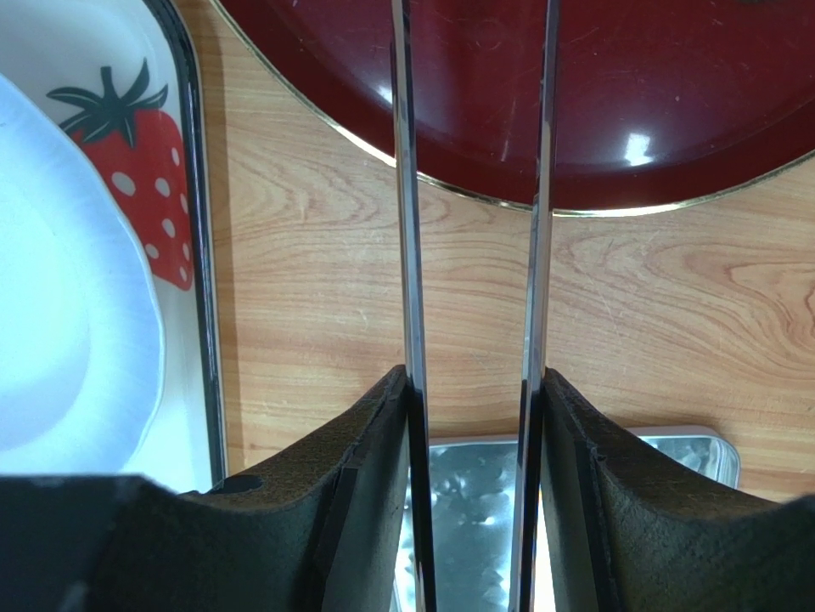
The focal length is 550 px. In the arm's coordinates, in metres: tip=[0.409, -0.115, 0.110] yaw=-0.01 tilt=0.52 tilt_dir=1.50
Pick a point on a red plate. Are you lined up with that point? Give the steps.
Red plate: at (693, 141)
Going straight down, the gripper lands at: (470, 275)
Error right in the image: about 0.086 m
Error up in the image: about 0.058 m
Image right, in the arm's axes = (cos(yaw), sin(yaw)) = (cos(-0.01), sin(-0.01)) = (1.000, -0.010)
Image up, in the arm's axes = (-sin(yaw), cos(yaw)) = (0.010, 1.000)
Move = error right * image right + error up * image up = 0.086 * (1.000, -0.010) + 0.058 * (0.010, 1.000) = (0.087, 0.057) m
Goal = tip + move = (0.409, -0.115) + (0.087, 0.057) = (0.496, -0.058) m
Length of the move = sqrt(0.087^2 + 0.057^2) = 0.104 m
Lined up (within 0.02 m)? 0.104 >= 0.02, so no
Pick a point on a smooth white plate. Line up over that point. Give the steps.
Smooth white plate: at (17, 306)
Going straight down, the gripper lands at: (470, 275)
Error right in the image: about -0.191 m
Error up in the image: about -0.009 m
Image right, in the arm's axes = (cos(yaw), sin(yaw)) = (cos(-0.01), sin(-0.01)) = (1.000, -0.010)
Image up, in the arm's axes = (-sin(yaw), cos(yaw)) = (0.010, 1.000)
Move = error right * image right + error up * image up = -0.191 * (1.000, -0.010) + (-0.009) * (0.010, 1.000) = (-0.191, -0.007) m
Goal = tip + move = (0.409, -0.115) + (-0.191, -0.007) = (0.218, -0.122) m
Length of the move = sqrt((-0.191)^2 + (-0.007)^2) = 0.191 m
Lined up before the move (within 0.02 m)? 0.191 >= 0.02, so no
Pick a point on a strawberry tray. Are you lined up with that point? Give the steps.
Strawberry tray: at (119, 141)
Going straight down, the gripper lands at: (470, 275)
Error right in the image: about -0.138 m
Error up in the image: about 0.058 m
Image right, in the arm's axes = (cos(yaw), sin(yaw)) = (cos(-0.01), sin(-0.01)) = (1.000, -0.010)
Image up, in the arm's axes = (-sin(yaw), cos(yaw)) = (0.010, 1.000)
Move = error right * image right + error up * image up = -0.138 * (1.000, -0.010) + 0.058 * (0.010, 1.000) = (-0.137, 0.059) m
Goal = tip + move = (0.409, -0.115) + (-0.137, 0.059) = (0.272, -0.056) m
Length of the move = sqrt((-0.137)^2 + 0.059^2) = 0.149 m
Lined up (within 0.02 m)? 0.149 >= 0.02, so no
